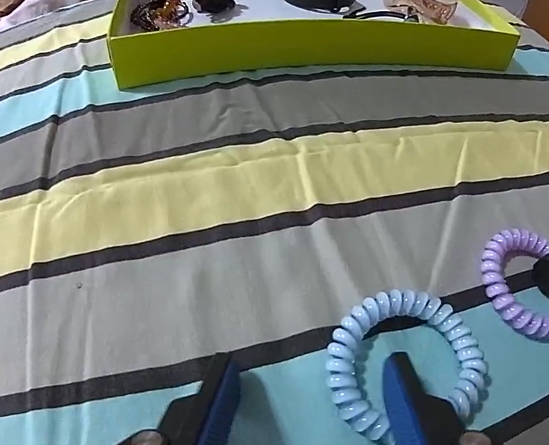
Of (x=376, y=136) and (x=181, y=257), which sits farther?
(x=376, y=136)

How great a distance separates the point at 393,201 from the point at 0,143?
0.210 m

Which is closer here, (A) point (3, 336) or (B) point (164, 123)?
(A) point (3, 336)

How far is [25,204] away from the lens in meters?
0.162

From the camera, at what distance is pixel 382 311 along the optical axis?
127 mm

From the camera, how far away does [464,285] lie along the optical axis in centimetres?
14.1

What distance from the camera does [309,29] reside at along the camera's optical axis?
0.209 metres

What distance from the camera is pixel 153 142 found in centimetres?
18.7

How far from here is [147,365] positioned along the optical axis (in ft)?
0.395

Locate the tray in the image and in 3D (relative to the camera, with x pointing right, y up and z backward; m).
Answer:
(315, 52), at (0.022, 0.100, -0.223)

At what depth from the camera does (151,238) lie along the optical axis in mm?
152

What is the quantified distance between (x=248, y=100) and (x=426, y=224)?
0.365 feet

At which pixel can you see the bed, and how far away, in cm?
(248, 173), 17.4 cm

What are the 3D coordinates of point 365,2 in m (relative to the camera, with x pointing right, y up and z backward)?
(0.073, 0.190, -0.305)

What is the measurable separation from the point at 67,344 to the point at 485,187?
0.621 ft

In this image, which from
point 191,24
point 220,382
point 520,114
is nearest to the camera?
point 220,382

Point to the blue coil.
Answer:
(344, 352)

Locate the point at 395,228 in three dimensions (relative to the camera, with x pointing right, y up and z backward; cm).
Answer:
(4.8, -0.2, -15.7)

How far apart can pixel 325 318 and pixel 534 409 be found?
0.083m

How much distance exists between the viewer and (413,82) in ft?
0.747
